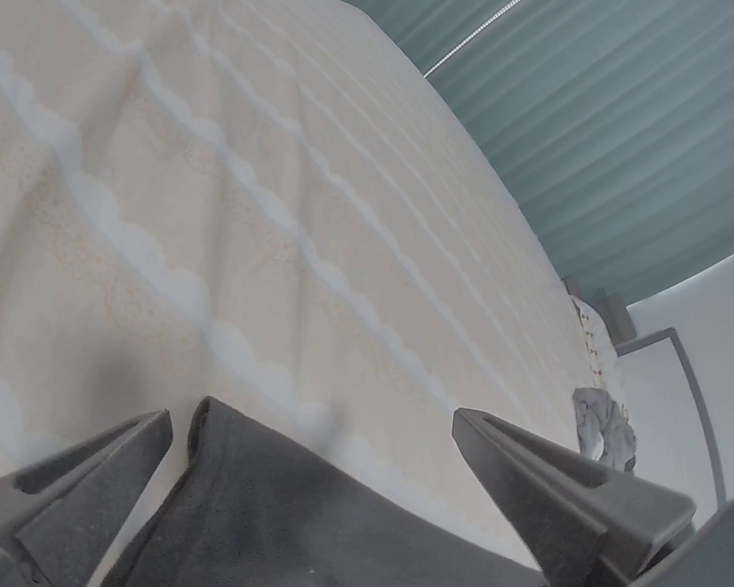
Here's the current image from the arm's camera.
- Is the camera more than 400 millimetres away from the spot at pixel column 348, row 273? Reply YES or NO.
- NO
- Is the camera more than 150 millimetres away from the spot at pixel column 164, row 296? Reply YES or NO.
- NO
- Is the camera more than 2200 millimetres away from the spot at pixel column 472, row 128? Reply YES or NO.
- NO
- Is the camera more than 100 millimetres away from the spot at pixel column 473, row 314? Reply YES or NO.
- YES
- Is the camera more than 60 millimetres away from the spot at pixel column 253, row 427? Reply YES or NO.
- YES
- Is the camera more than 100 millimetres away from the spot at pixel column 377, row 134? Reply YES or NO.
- YES
